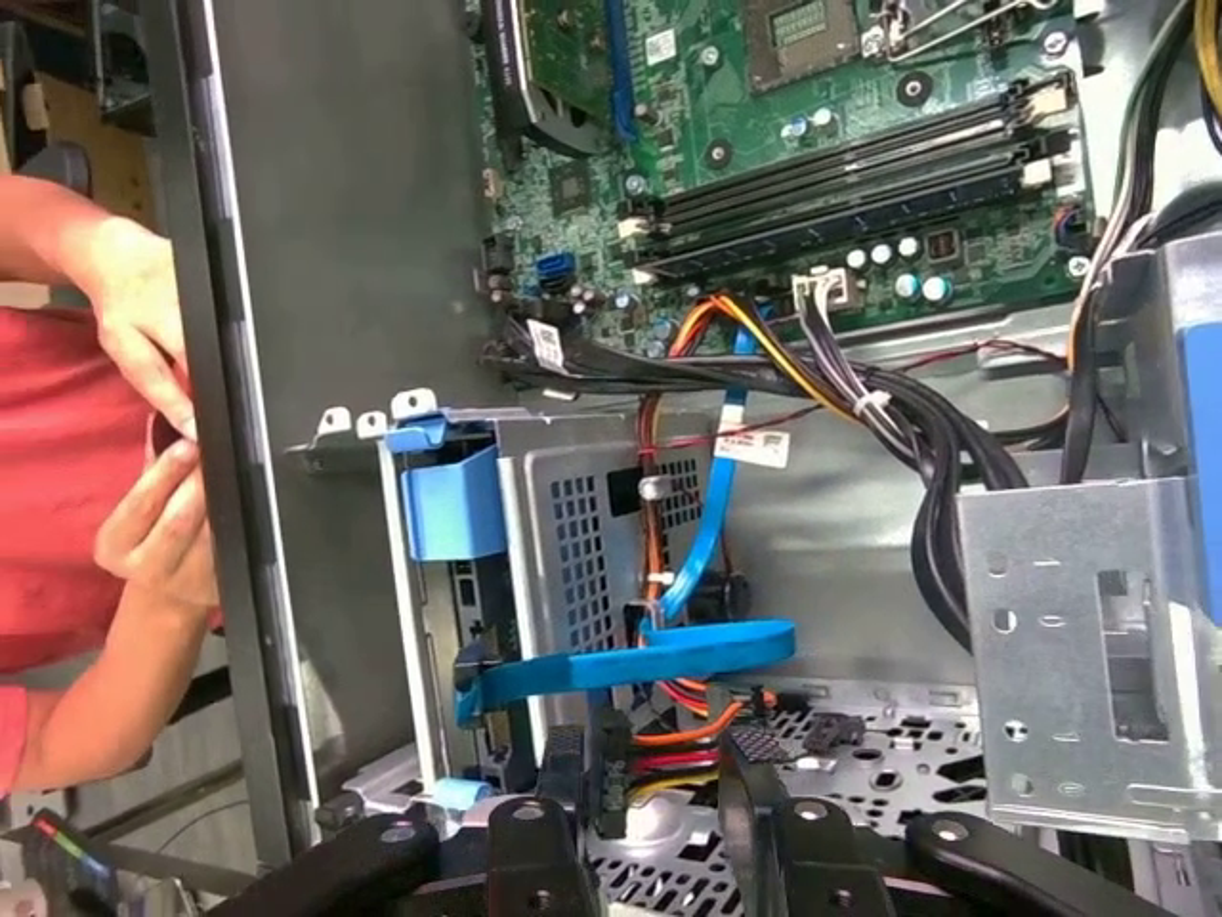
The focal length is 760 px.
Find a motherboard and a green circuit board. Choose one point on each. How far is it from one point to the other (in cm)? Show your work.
Motherboard: at (684, 151), depth ≈ 31.2 cm
Green circuit board: at (711, 94), depth ≈ 30.4 cm
Gap across the image ≈ 2.2 cm
Depth gap = 31.2 - 30.4 = 0.8 cm
Distance = √(gap across the image² + depth gap²) = √(2.2² + 0.8²) = 2.3 cm
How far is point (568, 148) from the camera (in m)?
0.29
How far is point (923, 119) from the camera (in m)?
0.26
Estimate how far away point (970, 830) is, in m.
0.11
